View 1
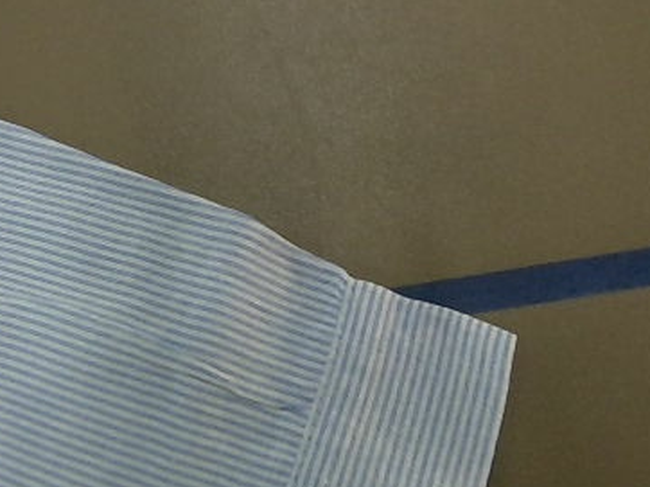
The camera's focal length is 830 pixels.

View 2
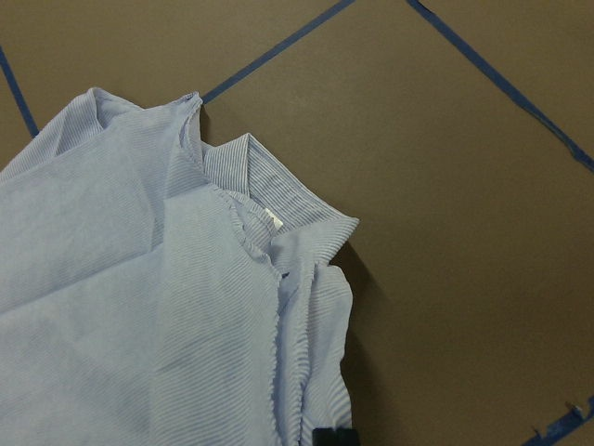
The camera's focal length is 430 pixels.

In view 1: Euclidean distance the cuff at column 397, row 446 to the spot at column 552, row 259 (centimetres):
6
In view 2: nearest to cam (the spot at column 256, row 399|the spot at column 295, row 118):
spot at column 256, row 399
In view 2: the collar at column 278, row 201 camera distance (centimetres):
37
